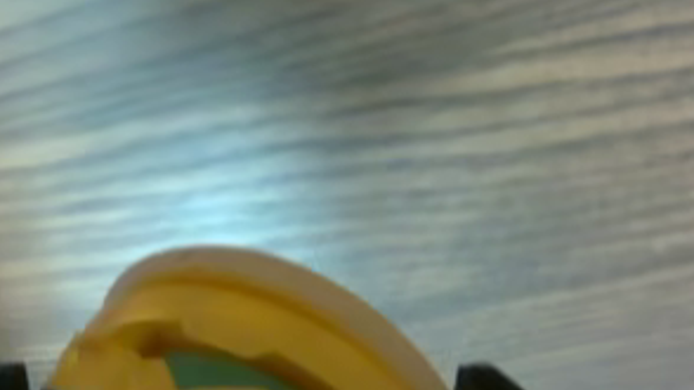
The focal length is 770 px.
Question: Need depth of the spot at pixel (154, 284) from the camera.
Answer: Depth: 8.5cm.

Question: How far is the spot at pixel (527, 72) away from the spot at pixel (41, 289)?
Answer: It's about 14.5cm.

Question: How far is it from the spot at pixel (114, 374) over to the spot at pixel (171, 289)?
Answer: Roughly 1.1cm in a straight line.

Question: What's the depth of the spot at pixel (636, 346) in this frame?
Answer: That's 25.0cm.

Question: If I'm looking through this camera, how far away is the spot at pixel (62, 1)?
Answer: Estimated at 16.8cm.

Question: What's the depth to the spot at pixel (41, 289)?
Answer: It's about 21.4cm away.

